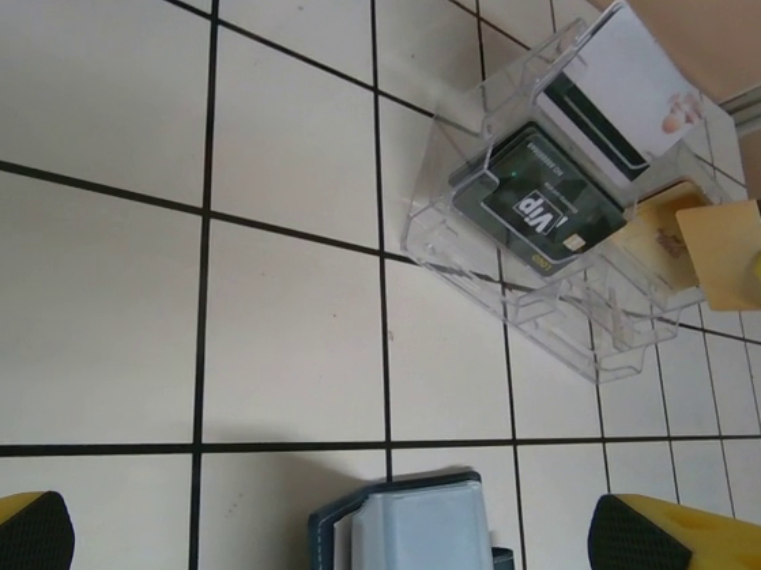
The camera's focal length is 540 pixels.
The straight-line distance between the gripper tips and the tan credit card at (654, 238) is 12.5 in.
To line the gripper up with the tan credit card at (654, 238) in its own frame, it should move 7.8 in right and 1.0 in down.
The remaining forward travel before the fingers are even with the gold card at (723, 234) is 8.7 in.
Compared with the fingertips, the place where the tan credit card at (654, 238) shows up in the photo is higher.
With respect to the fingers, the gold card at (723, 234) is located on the right.
